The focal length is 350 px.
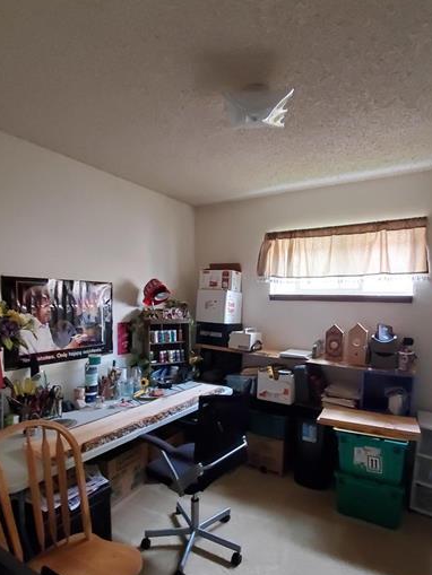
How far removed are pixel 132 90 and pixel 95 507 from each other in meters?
2.08

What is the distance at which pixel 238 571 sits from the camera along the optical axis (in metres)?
1.71

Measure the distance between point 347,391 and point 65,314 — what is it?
7.39ft

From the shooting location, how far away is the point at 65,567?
1.20 m

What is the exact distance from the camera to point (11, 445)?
172 centimetres

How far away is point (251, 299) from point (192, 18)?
238cm

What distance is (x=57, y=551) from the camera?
128cm

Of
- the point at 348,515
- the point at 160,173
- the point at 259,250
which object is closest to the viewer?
the point at 348,515

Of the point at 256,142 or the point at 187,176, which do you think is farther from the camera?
the point at 187,176

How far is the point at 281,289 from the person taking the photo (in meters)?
3.28

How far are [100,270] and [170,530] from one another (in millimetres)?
1882

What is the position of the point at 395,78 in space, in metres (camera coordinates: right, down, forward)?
(0.75, -0.86, 1.61)

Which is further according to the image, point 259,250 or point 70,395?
point 259,250

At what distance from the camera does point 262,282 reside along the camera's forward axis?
3.36 metres

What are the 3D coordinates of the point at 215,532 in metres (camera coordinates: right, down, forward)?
(0.00, 1.57, 2.01)

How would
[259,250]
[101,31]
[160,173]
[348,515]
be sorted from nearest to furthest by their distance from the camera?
[101,31] → [348,515] → [160,173] → [259,250]

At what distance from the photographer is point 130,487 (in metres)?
2.39

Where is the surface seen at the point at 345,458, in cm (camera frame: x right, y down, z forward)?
(92, 122, 231)

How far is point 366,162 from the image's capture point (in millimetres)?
2541

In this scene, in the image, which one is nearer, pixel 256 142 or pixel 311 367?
pixel 256 142

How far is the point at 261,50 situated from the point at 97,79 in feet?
2.34

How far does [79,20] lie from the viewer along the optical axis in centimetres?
133

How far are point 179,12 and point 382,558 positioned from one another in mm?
2769
